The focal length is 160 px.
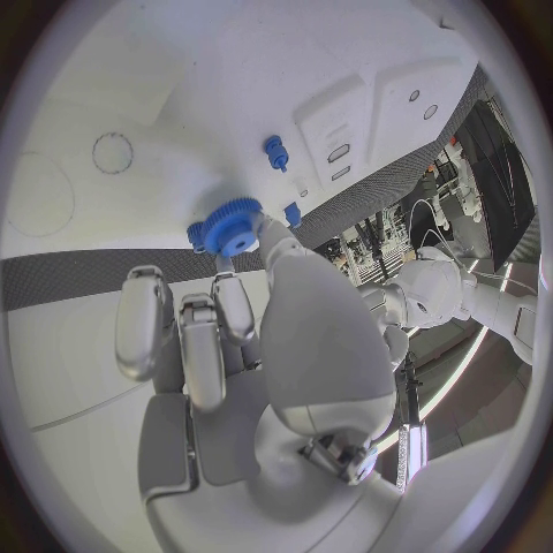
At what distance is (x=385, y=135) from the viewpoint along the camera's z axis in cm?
11.0

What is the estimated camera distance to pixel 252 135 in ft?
0.279

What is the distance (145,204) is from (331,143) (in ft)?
0.496

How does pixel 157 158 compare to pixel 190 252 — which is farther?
pixel 190 252

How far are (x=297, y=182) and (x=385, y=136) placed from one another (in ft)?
0.351

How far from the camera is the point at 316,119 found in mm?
83

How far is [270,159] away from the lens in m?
0.098

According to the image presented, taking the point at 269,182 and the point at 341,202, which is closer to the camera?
the point at 269,182

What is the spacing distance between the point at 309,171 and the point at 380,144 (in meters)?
0.090

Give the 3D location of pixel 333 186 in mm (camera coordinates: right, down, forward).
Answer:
(82, -95, 182)

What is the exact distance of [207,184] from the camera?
0.351 ft

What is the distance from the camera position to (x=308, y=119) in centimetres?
8.2

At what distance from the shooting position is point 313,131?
0.093 m

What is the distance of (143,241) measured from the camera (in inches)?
4.69

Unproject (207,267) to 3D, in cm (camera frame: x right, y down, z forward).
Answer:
(-12.1, -1.3, 28.5)

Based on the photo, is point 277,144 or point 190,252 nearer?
point 277,144
